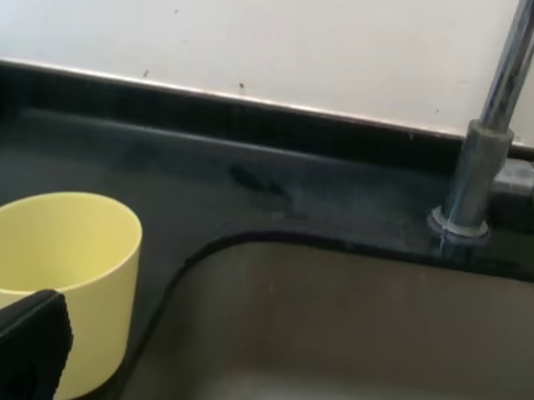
> Should a person facing the camera turn left to look at the cup?
no
> Should a hand pushing the faucet toward the gripper rest on its right side, camera's view?
yes
> From the camera's view, if a tape measure were pulled out from the cup to reach the gripper, which way would it extend, left or right?
right
> Mirror this picture across its horizontal midline: is the faucet now left or right of centre?
right
